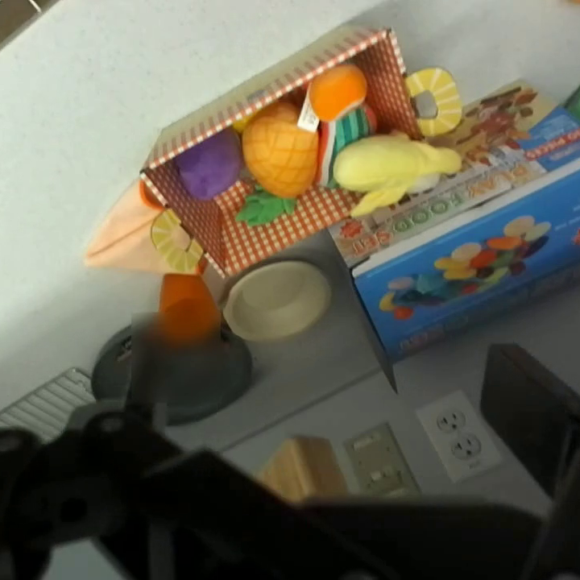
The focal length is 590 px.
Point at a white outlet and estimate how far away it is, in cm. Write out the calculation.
Position in the image: (449, 417)
Endpoints: (440, 400), (479, 473)
Size in pixels = √((479 − 440)² + (473 − 400)²) = 83 px
Physical size ≈ 10.4 cm
Distance from the camera = focal length × physical size / size in pixels = 590 × 10.4 / 83 = 73.9 cm
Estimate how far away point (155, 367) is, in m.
0.139
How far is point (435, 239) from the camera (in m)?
0.610
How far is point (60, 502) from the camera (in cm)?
11.3
